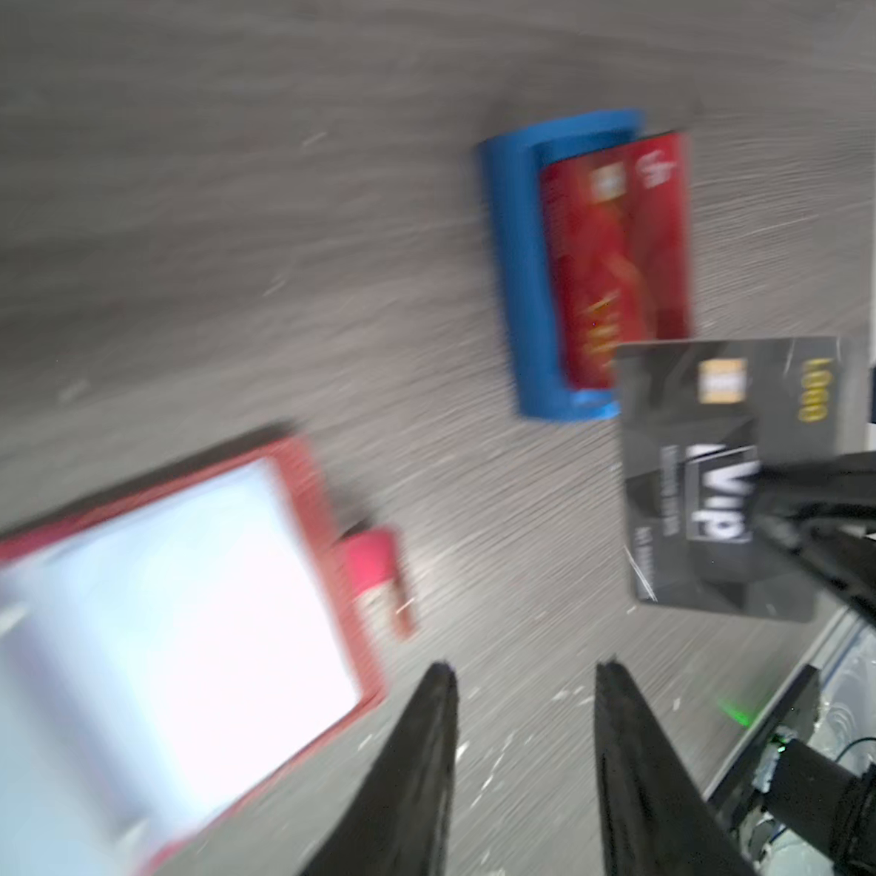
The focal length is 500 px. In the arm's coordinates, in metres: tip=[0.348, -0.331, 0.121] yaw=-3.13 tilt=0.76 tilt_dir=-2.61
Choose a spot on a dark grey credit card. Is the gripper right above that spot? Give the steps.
Dark grey credit card: at (715, 463)
Where the gripper would land: (328, 551)
Error right in the picture ≈ 0.059 m
Error up in the picture ≈ 0.037 m
Picture right, in the arm's axes = (cos(yaw), sin(yaw)) = (cos(-3.13), sin(-3.13)) = (-1.000, -0.012)
Picture up, in the arm's axes = (-sin(yaw), cos(yaw)) = (0.012, -1.000)
Move = error right × picture right + error up × picture up = 0.059 × (-1.000, -0.012) + 0.037 × (0.012, -1.000) = (-0.059, -0.038) m
Target = tip + move = (0.348, -0.331) + (-0.059, -0.038) = (0.289, -0.369) m
Length of the move = √((-0.059)² + (-0.038)²) = 0.070 m
Lined up (within 0.02 m)? 0.070 ≥ 0.02, so no
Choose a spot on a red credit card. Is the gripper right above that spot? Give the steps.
Red credit card: at (609, 258)
Where the gripper would land: (328, 551)
Error right in the picture ≈ 0.092 m
Error up in the picture ≈ 0.096 m
Picture right, in the arm's axes = (cos(yaw), sin(yaw)) = (cos(-3.13), sin(-3.13)) = (-1.000, -0.012)
Picture up, in the arm's axes = (-sin(yaw), cos(yaw)) = (0.012, -1.000)
Move = error right × picture right + error up × picture up = 0.092 × (-1.000, -0.012) + 0.096 × (0.012, -1.000) = (-0.091, -0.097) m
Target = tip + move = (0.348, -0.331) + (-0.091, -0.097) = (0.257, -0.428) m
Length of the move = √((-0.091)² + (-0.097)²) = 0.133 m
Lined up (within 0.02 m)? 0.133 ≥ 0.02, so no
